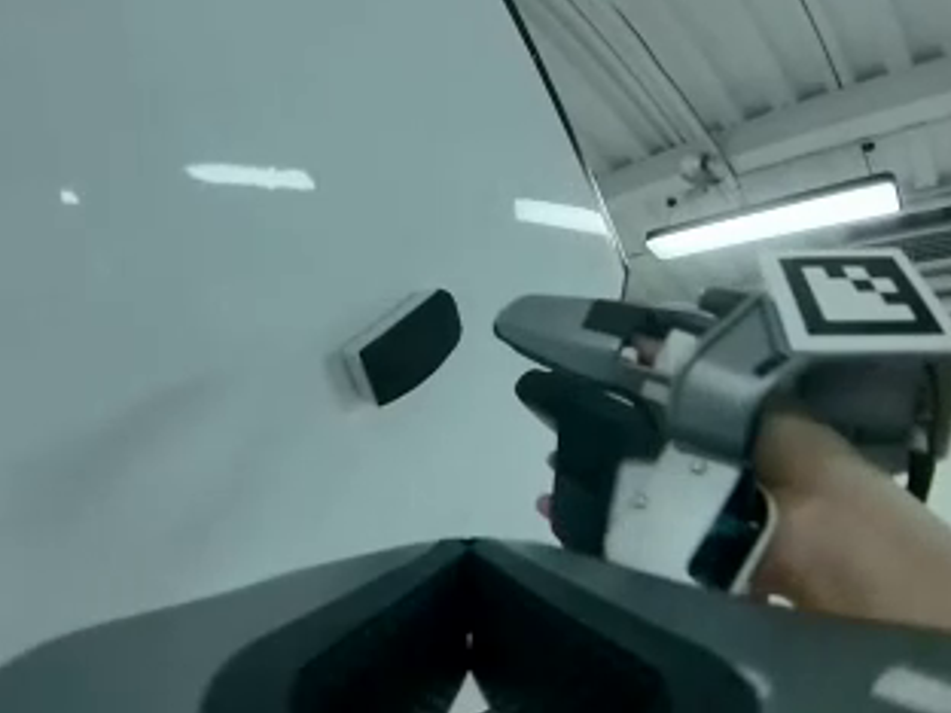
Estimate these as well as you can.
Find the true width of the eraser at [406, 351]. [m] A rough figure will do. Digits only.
0.06
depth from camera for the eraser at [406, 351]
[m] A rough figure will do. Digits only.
0.35
